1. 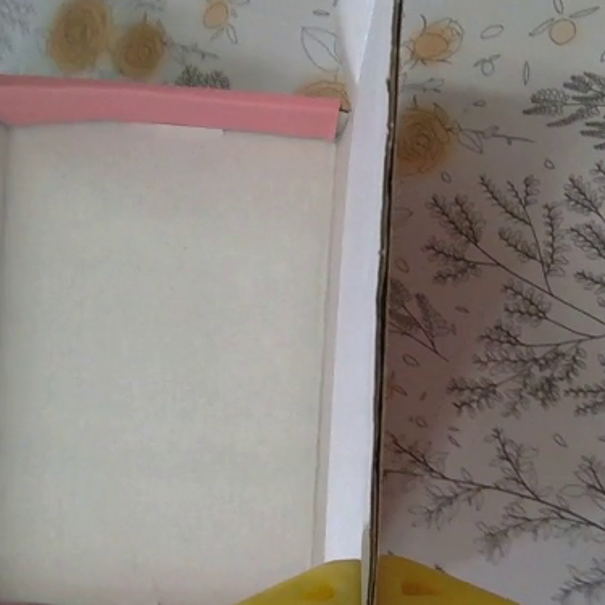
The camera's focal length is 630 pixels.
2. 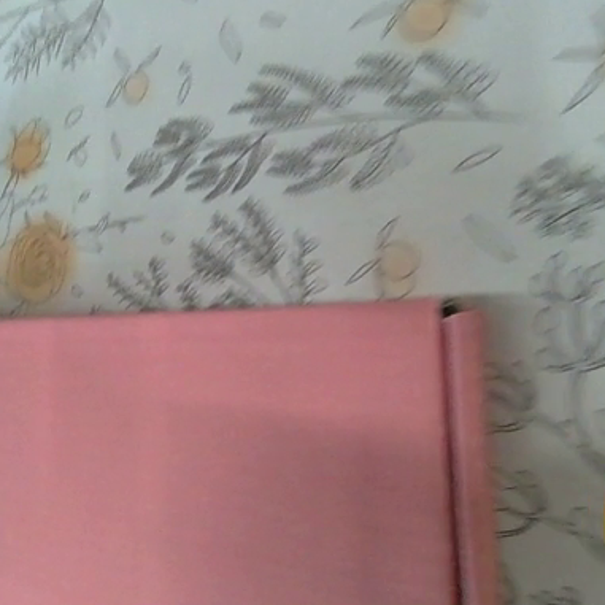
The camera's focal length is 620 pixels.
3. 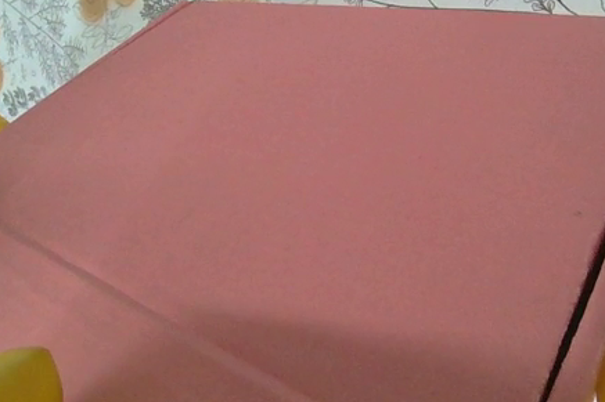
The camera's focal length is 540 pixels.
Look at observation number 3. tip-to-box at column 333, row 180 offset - 2 mm right, 19 mm up, 36 mm forward
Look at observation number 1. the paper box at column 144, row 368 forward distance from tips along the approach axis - 151 mm
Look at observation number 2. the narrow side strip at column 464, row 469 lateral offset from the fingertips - 33 mm right
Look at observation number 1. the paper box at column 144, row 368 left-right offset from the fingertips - 83 mm left
